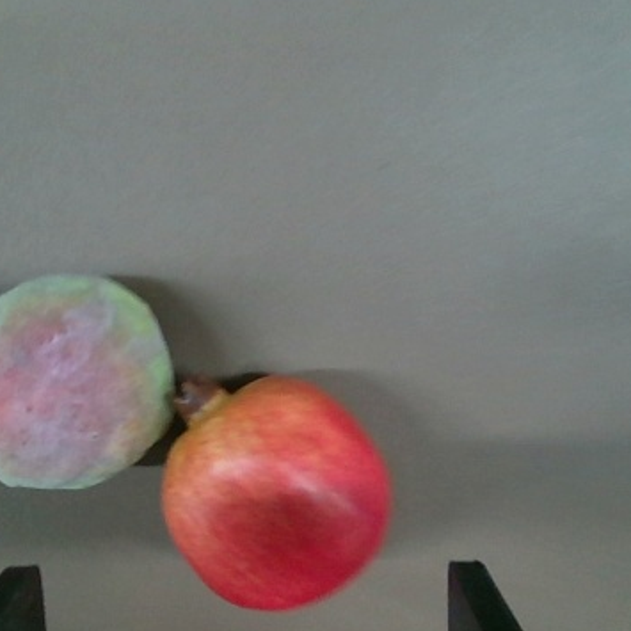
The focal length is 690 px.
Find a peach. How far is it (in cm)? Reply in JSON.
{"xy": [63, 379], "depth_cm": 21.8}
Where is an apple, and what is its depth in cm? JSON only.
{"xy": [276, 495], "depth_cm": 21.9}
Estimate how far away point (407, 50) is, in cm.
25.0
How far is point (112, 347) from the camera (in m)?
0.229
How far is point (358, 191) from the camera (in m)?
0.258
